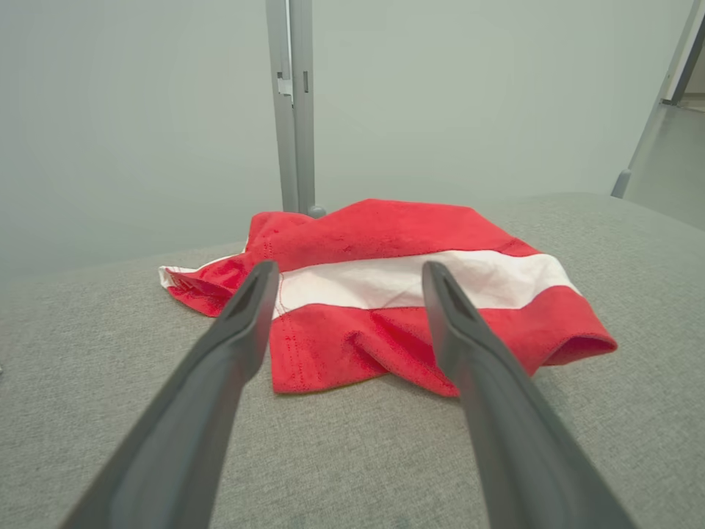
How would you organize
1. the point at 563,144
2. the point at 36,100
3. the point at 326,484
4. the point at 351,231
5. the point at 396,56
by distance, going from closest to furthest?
the point at 326,484 → the point at 351,231 → the point at 36,100 → the point at 396,56 → the point at 563,144

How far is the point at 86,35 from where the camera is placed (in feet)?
1.322

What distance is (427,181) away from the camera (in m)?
0.747

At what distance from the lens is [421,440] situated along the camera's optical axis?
0.653 ft

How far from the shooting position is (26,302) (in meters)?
0.273

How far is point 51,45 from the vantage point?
0.393 metres

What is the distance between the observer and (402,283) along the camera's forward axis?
9.04 inches

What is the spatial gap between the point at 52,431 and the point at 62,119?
431 mm

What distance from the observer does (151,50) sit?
17.29 inches

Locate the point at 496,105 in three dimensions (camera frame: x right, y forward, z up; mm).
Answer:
(283, 706, 314)

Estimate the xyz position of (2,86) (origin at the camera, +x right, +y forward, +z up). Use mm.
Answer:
(-421, 391, 215)

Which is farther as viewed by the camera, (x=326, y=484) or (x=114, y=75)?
(x=114, y=75)

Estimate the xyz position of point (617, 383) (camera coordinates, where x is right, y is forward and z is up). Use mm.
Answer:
(174, 239, -78)

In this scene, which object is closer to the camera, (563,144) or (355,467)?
(355,467)

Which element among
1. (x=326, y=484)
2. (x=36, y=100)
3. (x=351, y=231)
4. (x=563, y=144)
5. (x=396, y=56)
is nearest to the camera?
(x=326, y=484)

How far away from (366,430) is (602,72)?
2.972 feet

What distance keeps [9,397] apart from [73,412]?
47mm

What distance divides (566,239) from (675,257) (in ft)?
0.360

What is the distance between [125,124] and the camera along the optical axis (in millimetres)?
471

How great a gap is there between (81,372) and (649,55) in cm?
111.9

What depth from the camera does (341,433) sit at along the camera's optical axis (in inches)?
7.82

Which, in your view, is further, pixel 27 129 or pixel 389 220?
pixel 27 129

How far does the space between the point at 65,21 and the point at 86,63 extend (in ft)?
0.156
